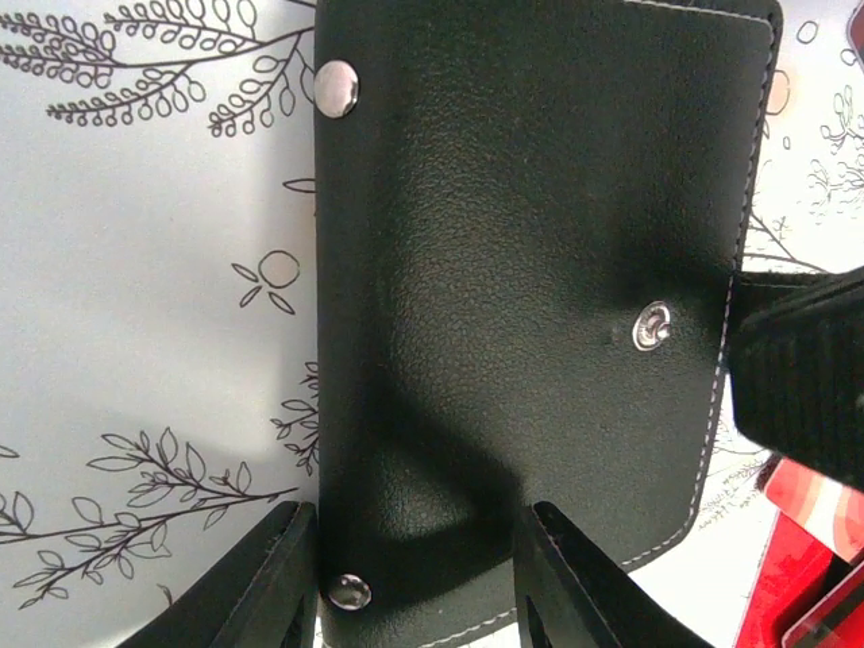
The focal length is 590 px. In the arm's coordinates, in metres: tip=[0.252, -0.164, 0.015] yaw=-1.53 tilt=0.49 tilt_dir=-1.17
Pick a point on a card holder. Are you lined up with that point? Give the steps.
Card holder: pixel (537, 154)
Going straight down, the gripper lands at: (418, 533)
Gap right in the image ≈ 0.016 m
Gap up in the image ≈ 0.059 m
Image right, in the arm's axes = (cos(yaw), sin(yaw)) = (cos(-1.53), sin(-1.53)) = (0.041, -0.999)
Image up, in the arm's axes = (-sin(yaw), cos(yaw)) = (0.999, 0.041)
Move = gap right * image right + gap up * image up = 0.016 * (0.041, -0.999) + 0.059 * (0.999, 0.041) = (0.060, -0.014) m
Target = tip + move = (0.252, -0.164) + (0.060, -0.014) = (0.312, -0.178) m
Length of the move = sqrt(0.060^2 + (-0.014)^2) = 0.062 m
Lined up (within 0.02 m)? 0.062 >= 0.02, so no
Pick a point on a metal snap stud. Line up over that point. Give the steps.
Metal snap stud: pixel (335, 80)
Going straight down, the gripper lands at: (418, 533)
Gap right in the image ≈ -0.011 m
Gap up in the image ≈ 0.069 m
Image right, in the arm's axes = (cos(yaw), sin(yaw)) = (cos(-1.53), sin(-1.53)) = (0.041, -0.999)
Image up, in the arm's axes = (-sin(yaw), cos(yaw)) = (0.999, 0.041)
Move = gap right * image right + gap up * image up = -0.011 * (0.041, -0.999) + 0.069 * (0.999, 0.041) = (0.068, 0.014) m
Target = tip + move = (0.252, -0.164) + (0.068, 0.014) = (0.320, -0.150) m
Length of the move = sqrt(0.068^2 + 0.014^2) = 0.069 m
Lined up to begin with (within 0.02 m)? 0.069 >= 0.02, so no
